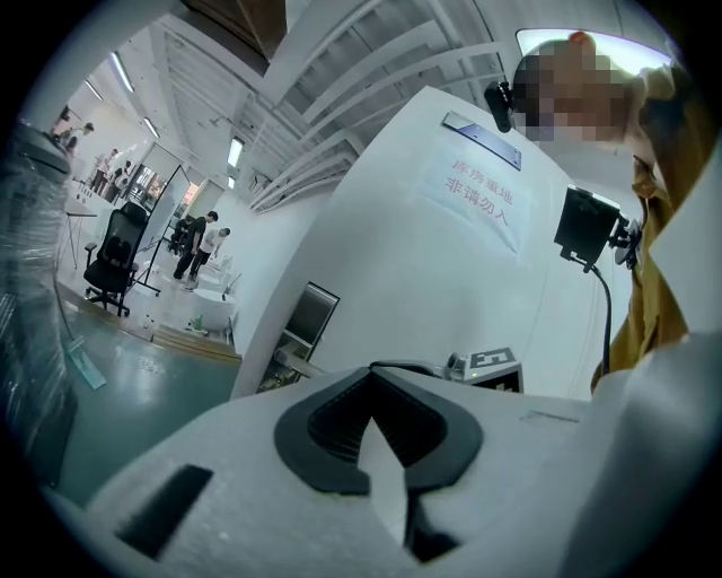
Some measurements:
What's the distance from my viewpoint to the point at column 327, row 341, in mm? about 309 mm
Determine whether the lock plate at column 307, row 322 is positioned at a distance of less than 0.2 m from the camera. no
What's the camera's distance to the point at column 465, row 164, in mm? about 352 mm
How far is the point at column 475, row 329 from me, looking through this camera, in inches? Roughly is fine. about 12 in
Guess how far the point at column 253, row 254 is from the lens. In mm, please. about 2779 mm
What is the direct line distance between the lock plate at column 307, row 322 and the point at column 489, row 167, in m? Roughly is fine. about 0.61 m
